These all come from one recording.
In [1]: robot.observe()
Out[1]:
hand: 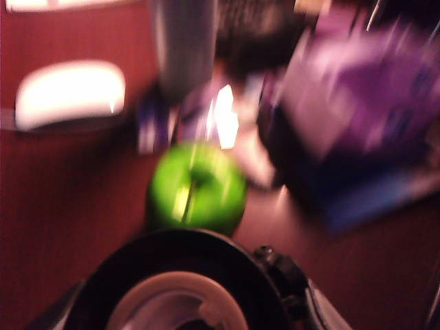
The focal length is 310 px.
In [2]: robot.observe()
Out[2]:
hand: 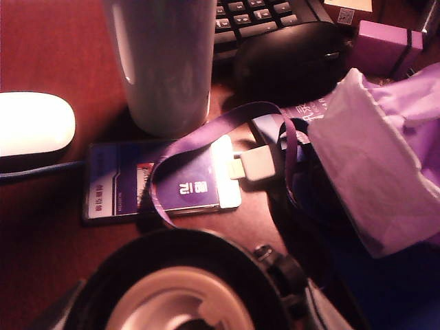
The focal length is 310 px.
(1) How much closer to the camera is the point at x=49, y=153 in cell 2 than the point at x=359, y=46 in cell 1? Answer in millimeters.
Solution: 69 millimetres
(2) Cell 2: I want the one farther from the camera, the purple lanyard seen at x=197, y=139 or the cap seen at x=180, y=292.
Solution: the purple lanyard
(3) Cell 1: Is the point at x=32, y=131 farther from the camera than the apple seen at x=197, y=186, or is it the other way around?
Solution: the point at x=32, y=131
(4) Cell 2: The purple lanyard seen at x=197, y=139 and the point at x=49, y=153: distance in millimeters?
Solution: 106 millimetres
